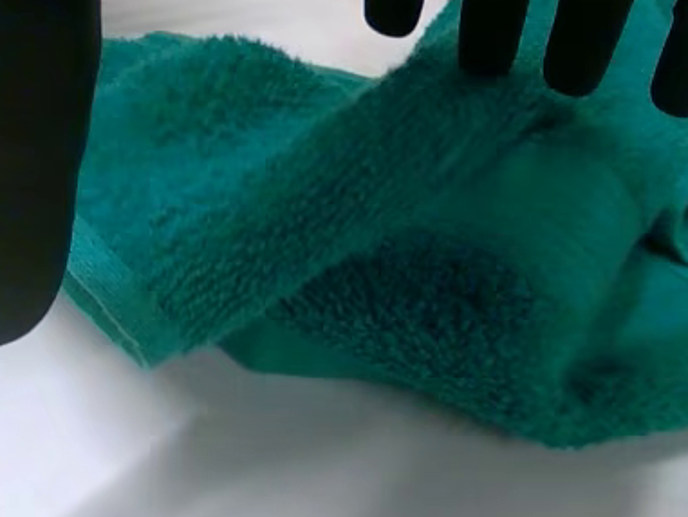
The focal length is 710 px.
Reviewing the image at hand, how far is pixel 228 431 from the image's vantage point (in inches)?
7.06

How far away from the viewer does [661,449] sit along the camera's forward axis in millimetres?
188

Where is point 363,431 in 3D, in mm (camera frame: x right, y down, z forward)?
(5, 45, 183)

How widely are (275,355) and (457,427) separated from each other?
0.174 feet

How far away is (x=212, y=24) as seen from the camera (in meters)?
0.435

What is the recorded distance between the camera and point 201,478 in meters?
0.168

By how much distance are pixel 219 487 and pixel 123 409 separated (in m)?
0.035

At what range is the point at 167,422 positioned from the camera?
0.591 feet

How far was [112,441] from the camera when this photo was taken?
0.175m

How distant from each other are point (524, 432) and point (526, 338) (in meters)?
0.025

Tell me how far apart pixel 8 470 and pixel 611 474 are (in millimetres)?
149

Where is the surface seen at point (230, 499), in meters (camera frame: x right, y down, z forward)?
(-0.026, 0.056, 0.164)

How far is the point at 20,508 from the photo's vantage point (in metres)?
0.160

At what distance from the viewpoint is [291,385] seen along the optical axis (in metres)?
0.193

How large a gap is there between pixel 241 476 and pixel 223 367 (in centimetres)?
3.6

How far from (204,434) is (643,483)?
0.113 meters

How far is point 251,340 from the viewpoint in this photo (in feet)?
0.643

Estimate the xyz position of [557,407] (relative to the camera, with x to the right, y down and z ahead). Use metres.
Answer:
(0.058, 0.041, 0.190)
